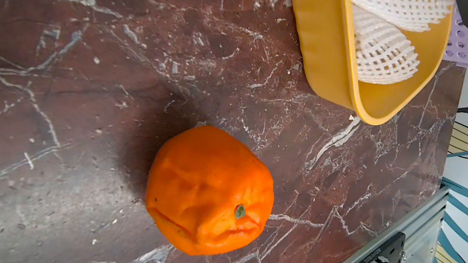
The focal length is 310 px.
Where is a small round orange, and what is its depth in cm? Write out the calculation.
Position in the image: (210, 183)
Opposite edges: (161, 147), (253, 239)
Size in pixels = sqrt((253 - 161)**2 + (239 - 147)**2) = 130 px
True size ~ 7.5 cm
Depth = focal length * true size / size in pixels = 310 * 7.5 / 130 = 17.9 cm
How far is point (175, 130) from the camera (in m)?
0.208
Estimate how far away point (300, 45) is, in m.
0.259
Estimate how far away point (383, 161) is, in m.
0.429
